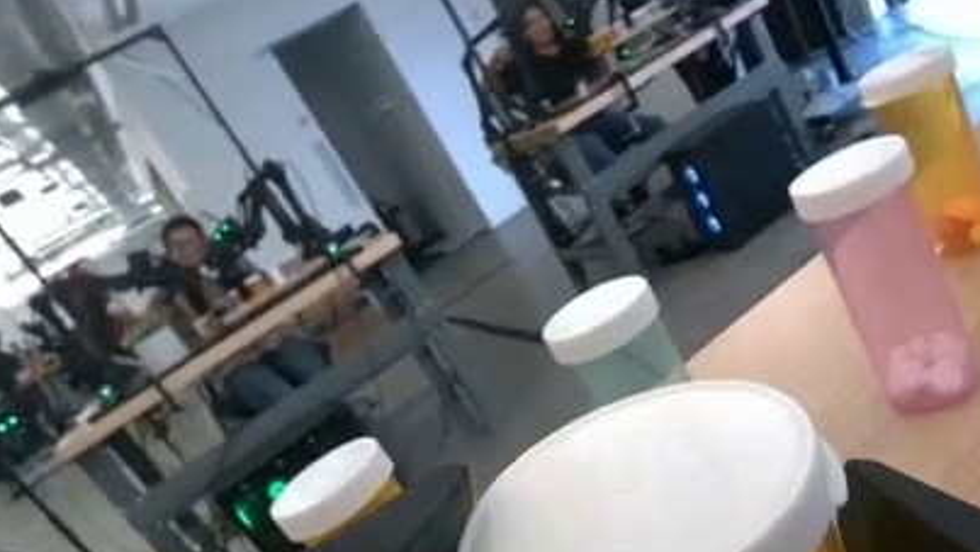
1. If y counts upward from the bottom of the image, does max(y of the white cap located at (648, 528), y of the pink bottle located at (852, 195)) equal the y of the white cap located at (648, 528)?
no
2. Counting the pink bottle located at (852, 195) and the white cap located at (648, 528), how many lie further left in the image than the white cap located at (648, 528): one or none?
none
3. After turning the picture upside down, would the pink bottle located at (852, 195) end up nearer the top edge than the white cap located at (648, 528)?
no
4. Suppose a radar at the camera lens pinged once. Would the echo off the pink bottle located at (852, 195) arrive before the echo off the white cap located at (648, 528)?
no
5. With view-space z negative in front of the camera, would the white cap located at (648, 528) or the pink bottle located at (852, 195) have a z of smaller magnitude? Answer the pink bottle located at (852, 195) or the white cap located at (648, 528).
the white cap
6. If this photo were printed on thin paper and viewed through the back against a light, would the pink bottle located at (852, 195) appear to the left or right of the white cap located at (648, 528)?
left
